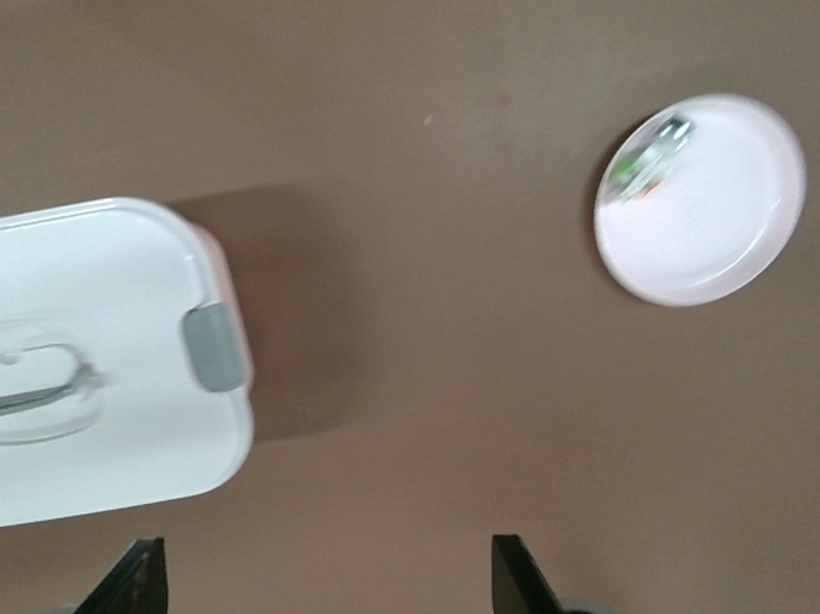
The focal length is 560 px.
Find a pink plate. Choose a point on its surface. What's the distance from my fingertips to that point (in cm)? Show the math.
Where the fingertips would meet: at (328, 547), depth ≈ 16.4 cm
Pink plate: at (701, 201), depth ≈ 51.9 cm
Forward = object depth − fingertip depth = 51.9 − 16.4 = 35.5 cm
Right of the fingertips ≈ 32.9 cm
Down from the fingertips ≈ -19.7 cm
Straight-line distance = √(forward² + right² + down²) = √(35.5² + 32.9² + (-19.7)²) = 52.3 cm
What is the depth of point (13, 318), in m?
0.41
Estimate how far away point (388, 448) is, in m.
0.60
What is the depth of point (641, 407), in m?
0.58
